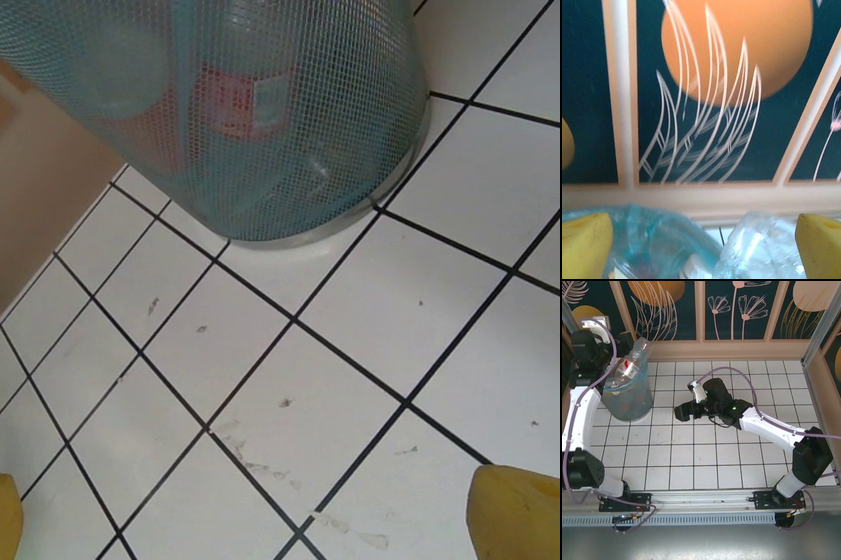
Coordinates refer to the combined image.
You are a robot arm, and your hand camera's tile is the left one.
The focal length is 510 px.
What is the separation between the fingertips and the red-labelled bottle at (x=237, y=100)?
Approx. 228 mm.

